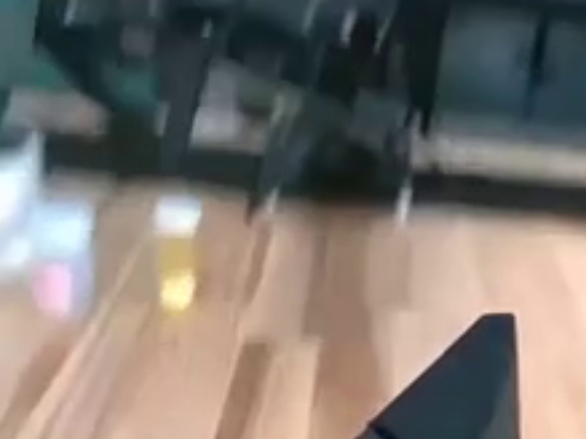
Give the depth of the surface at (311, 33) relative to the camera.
about 54.0 cm
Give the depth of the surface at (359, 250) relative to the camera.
about 65.8 cm
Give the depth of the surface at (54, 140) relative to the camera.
about 77.7 cm
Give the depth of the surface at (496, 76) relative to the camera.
about 342.6 cm
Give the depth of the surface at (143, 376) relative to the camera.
about 49.9 cm
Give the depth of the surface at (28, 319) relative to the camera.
about 55.1 cm
